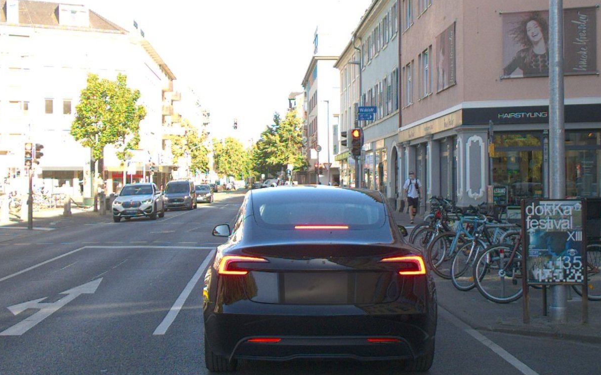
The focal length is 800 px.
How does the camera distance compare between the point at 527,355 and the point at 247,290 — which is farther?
the point at 527,355

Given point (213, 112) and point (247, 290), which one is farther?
point (213, 112)

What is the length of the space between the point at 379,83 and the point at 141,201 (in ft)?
58.4

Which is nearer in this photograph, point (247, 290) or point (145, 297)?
point (247, 290)

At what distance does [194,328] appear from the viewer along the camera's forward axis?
8.49 meters

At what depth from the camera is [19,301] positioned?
34.4ft

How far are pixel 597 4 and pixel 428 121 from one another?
8.81 metres

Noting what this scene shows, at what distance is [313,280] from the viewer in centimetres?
573

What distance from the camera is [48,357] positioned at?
22.8 ft

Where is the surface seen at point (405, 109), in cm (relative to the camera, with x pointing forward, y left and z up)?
(3868, -504, 360)

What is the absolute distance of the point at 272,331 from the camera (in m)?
5.71

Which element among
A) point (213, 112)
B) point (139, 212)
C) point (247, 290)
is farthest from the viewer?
point (213, 112)

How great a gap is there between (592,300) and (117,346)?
5876mm

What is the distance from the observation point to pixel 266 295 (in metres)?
5.73

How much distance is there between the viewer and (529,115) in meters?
26.7

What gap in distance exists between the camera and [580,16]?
2628cm

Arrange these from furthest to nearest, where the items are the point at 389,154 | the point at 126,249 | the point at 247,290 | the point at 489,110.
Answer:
the point at 389,154 → the point at 489,110 → the point at 126,249 → the point at 247,290

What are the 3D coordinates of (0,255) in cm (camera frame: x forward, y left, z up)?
(1794, 672, -146)

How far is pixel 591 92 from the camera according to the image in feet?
86.0

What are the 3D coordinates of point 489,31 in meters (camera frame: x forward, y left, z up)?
(27.18, -6.40, 5.03)

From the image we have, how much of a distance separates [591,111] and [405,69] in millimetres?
13650

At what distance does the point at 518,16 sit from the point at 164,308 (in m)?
20.5

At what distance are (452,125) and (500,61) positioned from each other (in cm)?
288
